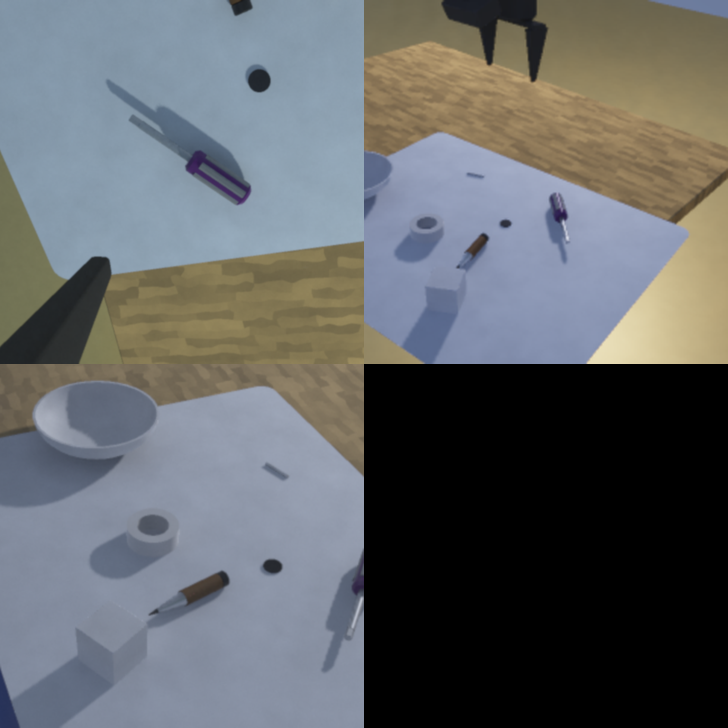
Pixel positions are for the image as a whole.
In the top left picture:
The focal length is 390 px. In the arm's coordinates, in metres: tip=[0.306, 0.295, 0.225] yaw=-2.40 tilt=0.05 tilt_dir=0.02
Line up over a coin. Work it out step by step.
Coin: at (259, 80)
Going straight down, the gripper lands at: (263, 94)
Error right in the image ≈ -0.003 m
Error up in the image ≈ 0.011 m
Image right, in the arm's axes = (cos(yaw), sin(yaw)) = (cos(-2.40), sin(-2.40)) = (-0.737, -0.675)
Image up, in the arm's axes = (-sin(yaw), cos(yaw)) = (0.675, -0.737)
Move = error right × image right + error up × image up = -0.003 × (-0.737, -0.675) + 0.011 × (0.675, -0.737) = (0.010, -0.006) m
New position = tip + move = (0.306, 0.295) + (0.010, -0.006) = (0.316, 0.289) m
Length of the move = √(0.010² + (-0.006)²) = 0.012 m
Already lined up (within 0.02 m)? 0.012 < 0.02, so yes
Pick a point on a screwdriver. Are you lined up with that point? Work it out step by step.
Screwdriver: at (203, 168)
Going straight down, the gripper lands at: (263, 94)
Error right in the image ≈ -0.050 m
Error up in the image ≈ -0.060 m
Image right, in the arm's axes = (cos(yaw), sin(yaw)) = (cos(-2.40), sin(-2.40)) = (-0.737, -0.675)
Image up, in the arm's axes = (-sin(yaw), cos(yaw)) = (0.675, -0.737)
Move = error right × image right + error up × image up = -0.050 × (-0.737, -0.675) + (-0.060) × (0.675, -0.737) = (-0.004, 0.078) m
New position = tip + move = (0.306, 0.295) + (-0.004, 0.078) = (0.302, 0.373) m
Length of the move = √((-0.004)² + 0.078²) = 0.078 m
Lined up (within 0.02 m)? 0.078 ≥ 0.02, so no
